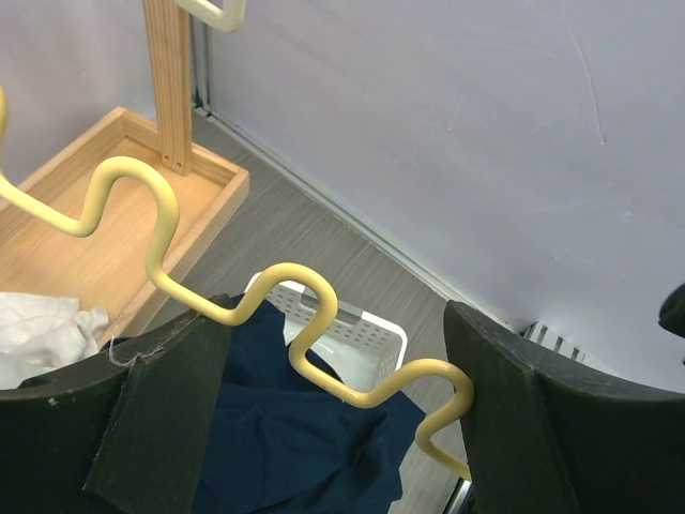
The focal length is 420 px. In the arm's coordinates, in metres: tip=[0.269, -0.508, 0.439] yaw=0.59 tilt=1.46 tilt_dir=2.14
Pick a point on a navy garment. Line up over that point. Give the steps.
Navy garment: at (291, 450)
Going straight down, the gripper lands at: (276, 433)
Offset right in the picture ≈ 0.015 m
Offset up in the picture ≈ -0.010 m
Picture right, in the arm's axes = (cos(yaw), sin(yaw)) = (cos(0.59), sin(0.59)) = (0.831, 0.556)
Picture up, in the arm's axes = (-sin(yaw), cos(yaw)) = (-0.556, 0.831)
Move = offset right × picture right + offset up × picture up = 0.015 × (0.831, 0.556) + (-0.010) × (-0.556, 0.831) = (0.018, 0.000) m
New position = tip + move = (0.269, -0.508) + (0.018, 0.000) = (0.287, -0.508) m
Length of the move = √(0.018² + 0.000²) = 0.018 m
Lined up to begin with (within 0.02 m)? 0.018 < 0.02, so yes
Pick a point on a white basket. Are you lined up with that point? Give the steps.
White basket: at (362, 345)
Going straight down, the gripper lands at: (276, 433)
Offset right in the picture ≈ 0.118 m
Offset up in the picture ≈ 0.147 m
Picture right, in the arm's axes = (cos(yaw), sin(yaw)) = (cos(0.59), sin(0.59)) = (0.831, 0.556)
Picture up, in the arm's axes = (-sin(yaw), cos(yaw)) = (-0.556, 0.831)
Move = offset right × picture right + offset up × picture up = 0.118 × (0.831, 0.556) + 0.147 × (-0.556, 0.831) = (0.016, 0.188) m
New position = tip + move = (0.269, -0.508) + (0.016, 0.188) = (0.285, -0.320) m
Length of the move = √(0.016² + 0.188²) = 0.189 m
Lined up (within 0.02 m)? 0.189 ≥ 0.02, so no
